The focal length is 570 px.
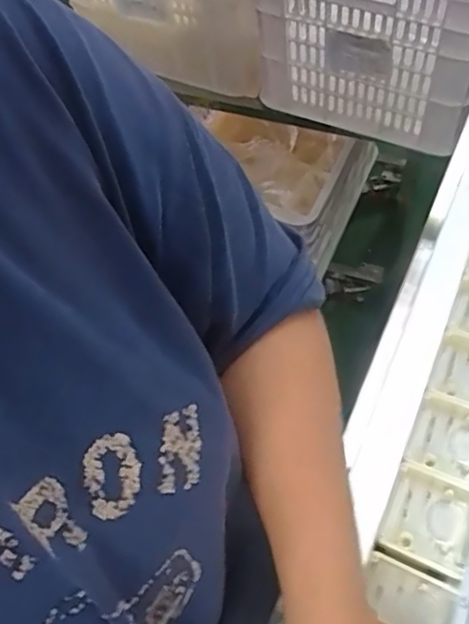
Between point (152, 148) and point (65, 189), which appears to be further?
point (152, 148)

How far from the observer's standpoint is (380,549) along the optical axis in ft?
1.14

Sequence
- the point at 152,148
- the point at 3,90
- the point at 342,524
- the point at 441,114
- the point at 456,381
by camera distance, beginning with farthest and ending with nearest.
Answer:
1. the point at 441,114
2. the point at 456,381
3. the point at 342,524
4. the point at 152,148
5. the point at 3,90

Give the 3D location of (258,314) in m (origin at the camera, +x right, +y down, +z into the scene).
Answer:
(0.014, 0.000, 0.326)

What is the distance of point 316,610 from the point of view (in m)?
0.30

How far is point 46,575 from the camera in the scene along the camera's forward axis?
8.93 inches

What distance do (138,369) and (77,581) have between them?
0.250ft

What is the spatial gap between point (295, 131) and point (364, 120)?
31.1cm

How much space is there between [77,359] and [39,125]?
0.08 m

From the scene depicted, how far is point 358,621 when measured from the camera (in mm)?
297

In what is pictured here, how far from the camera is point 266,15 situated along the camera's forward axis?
2.617ft

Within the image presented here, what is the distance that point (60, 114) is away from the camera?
19.6 cm

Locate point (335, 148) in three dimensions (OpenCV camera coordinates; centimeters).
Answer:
(21.7, -35.1, 117.0)

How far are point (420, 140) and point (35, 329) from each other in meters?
0.83

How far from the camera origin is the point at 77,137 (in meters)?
0.20

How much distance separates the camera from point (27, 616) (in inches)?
8.80

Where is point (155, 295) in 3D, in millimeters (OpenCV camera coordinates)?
(-32, -8, 239)

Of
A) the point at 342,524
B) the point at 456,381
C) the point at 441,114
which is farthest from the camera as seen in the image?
the point at 441,114

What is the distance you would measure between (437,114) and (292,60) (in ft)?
0.81

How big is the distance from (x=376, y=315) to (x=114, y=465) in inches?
49.72

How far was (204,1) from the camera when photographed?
2.708ft

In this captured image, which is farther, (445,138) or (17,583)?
(445,138)

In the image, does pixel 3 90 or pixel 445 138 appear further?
pixel 445 138
